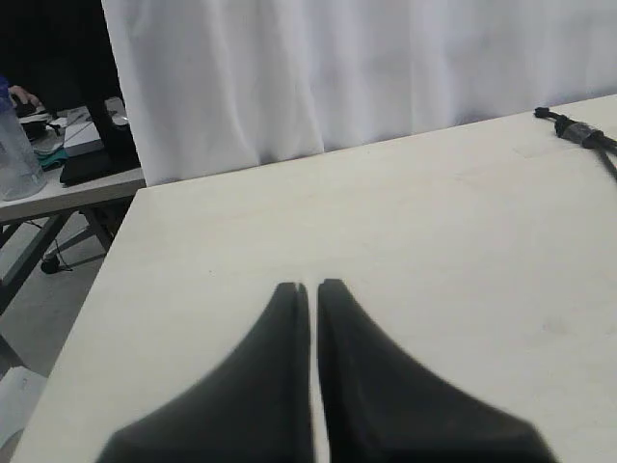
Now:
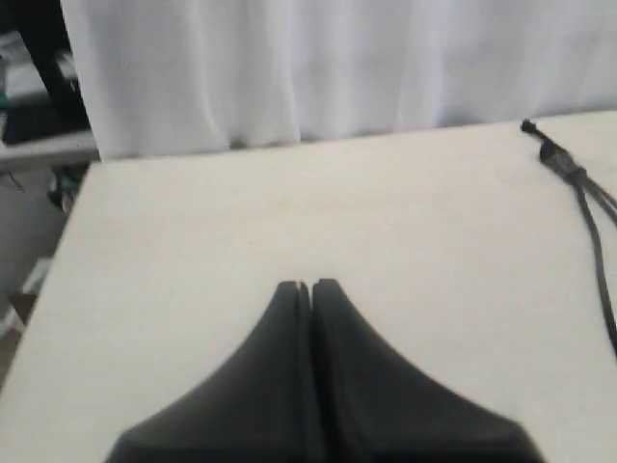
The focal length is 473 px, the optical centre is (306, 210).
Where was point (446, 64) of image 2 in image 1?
[450, 62]
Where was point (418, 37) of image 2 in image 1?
[419, 38]
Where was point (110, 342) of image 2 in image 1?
[154, 308]
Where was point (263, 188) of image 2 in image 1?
[292, 187]
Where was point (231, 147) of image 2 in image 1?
[261, 162]
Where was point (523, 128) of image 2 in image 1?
[536, 115]
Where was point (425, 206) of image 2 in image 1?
[447, 180]
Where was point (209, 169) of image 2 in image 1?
[242, 180]
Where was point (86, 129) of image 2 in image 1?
[135, 167]
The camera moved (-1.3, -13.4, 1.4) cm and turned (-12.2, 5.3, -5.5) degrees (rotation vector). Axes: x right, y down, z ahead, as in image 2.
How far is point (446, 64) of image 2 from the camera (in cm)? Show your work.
In image 1: (450, 62)
Lens distortion: small
Corrected for the turn = (450, 62) rotated by (12.2, -5.3, 5.5) degrees = (433, -38)
Disparity in y = -38 - 64 = -102 px
Pixels from centre = -38 - 210 = -248 px
Depth = (focal length * move down - pixels from centre * move ahead) / disparity = (473 * (-13.4) - (-248) * 1.4) / (-102) = (-6338.2 - (-347.2)) / (-102) = -5991 / (-102) = 58.7 cm
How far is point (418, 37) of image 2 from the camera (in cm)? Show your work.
In image 1: (419, 38)
Lens distortion: small
Corrected for the turn = (419, 38) rotated by (12.2, -5.3, 5.5) degrees = (405, -71)
Disparity in y = -71 - 37 = -108 px
Pixels from centre = -71 - 210 = -281 px
Depth = (focal length * move down - pixels from centre * move ahead) / disparity = (473 * (-13.4) - (-281) * 1.4) / (-108) = (-6338.2 - (-393.4)) / (-108) = -5944.8 / (-108) = 55.0 cm
